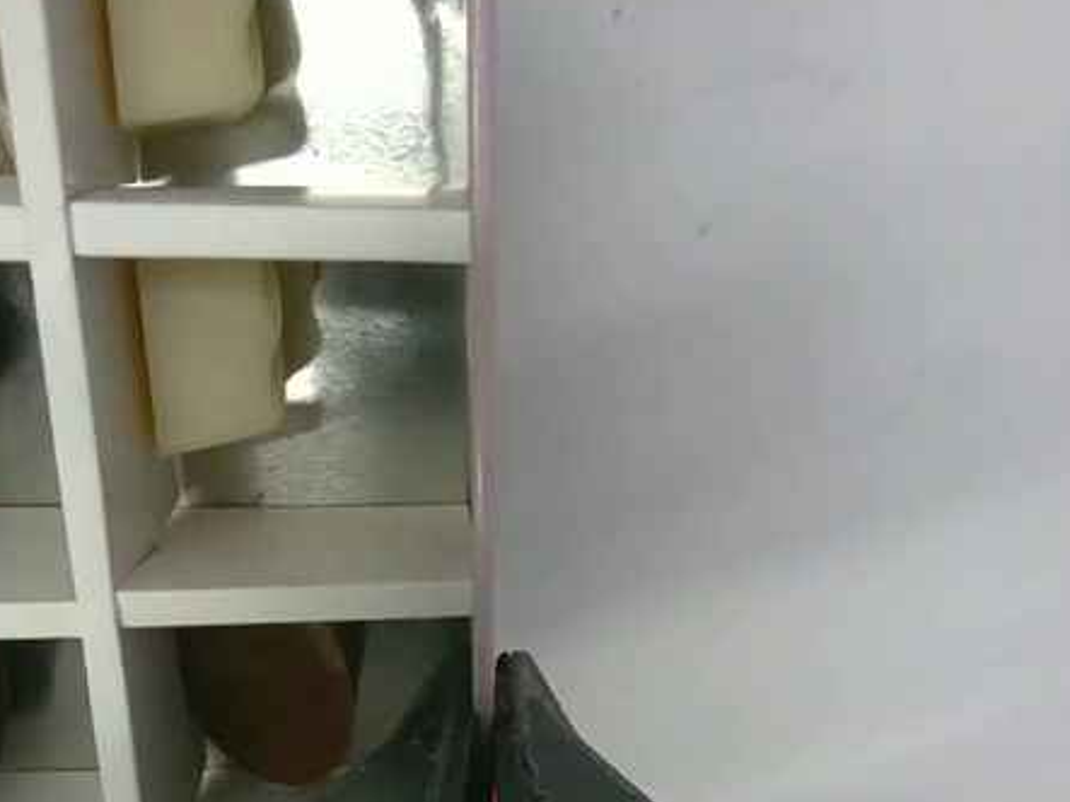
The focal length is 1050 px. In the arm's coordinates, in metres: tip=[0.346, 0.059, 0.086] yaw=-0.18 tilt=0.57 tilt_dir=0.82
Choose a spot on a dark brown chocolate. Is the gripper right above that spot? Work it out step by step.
Dark brown chocolate: at (269, 677)
Going straight down, the gripper lands at: (366, 497)
Gap right in the picture ≈ -0.029 m
Gap up in the picture ≈ -0.002 m
Picture right, in the arm's axes = (cos(yaw), sin(yaw)) = (cos(-0.18), sin(-0.18)) = (0.984, -0.179)
Picture up, in the arm's axes = (-sin(yaw), cos(yaw)) = (0.179, 0.984)
Move = gap right × picture right + gap up × picture up = -0.029 × (0.984, -0.179) + (-0.002) × (0.179, 0.984) = (-0.029, 0.003) m
Target = tip + move = (0.346, 0.059) + (-0.029, 0.003) = (0.317, 0.062) m
Length of the move = √((-0.029)² + 0.003²) = 0.029 m
Lined up (within 0.02 m)? 0.029 ≥ 0.02, so no
